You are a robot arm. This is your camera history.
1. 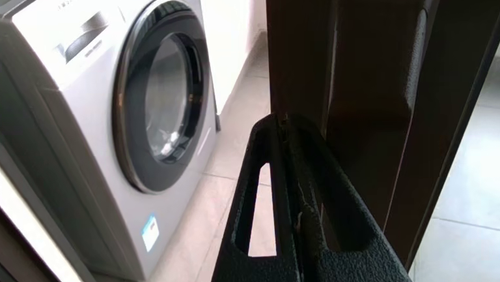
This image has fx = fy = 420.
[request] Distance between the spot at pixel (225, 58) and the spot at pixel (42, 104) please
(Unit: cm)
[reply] Approximately 99.4 cm.
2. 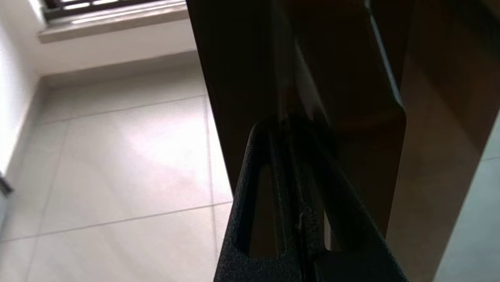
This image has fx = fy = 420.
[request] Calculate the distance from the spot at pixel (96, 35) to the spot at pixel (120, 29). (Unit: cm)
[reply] Approximately 11.1 cm.
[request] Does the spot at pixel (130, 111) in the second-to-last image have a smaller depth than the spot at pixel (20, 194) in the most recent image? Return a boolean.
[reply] True
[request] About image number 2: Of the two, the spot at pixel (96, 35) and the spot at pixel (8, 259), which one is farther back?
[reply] The spot at pixel (96, 35).
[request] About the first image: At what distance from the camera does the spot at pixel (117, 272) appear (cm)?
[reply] Approximately 117.9 cm.
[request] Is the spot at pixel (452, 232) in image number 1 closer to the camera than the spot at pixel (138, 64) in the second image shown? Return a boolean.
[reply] True
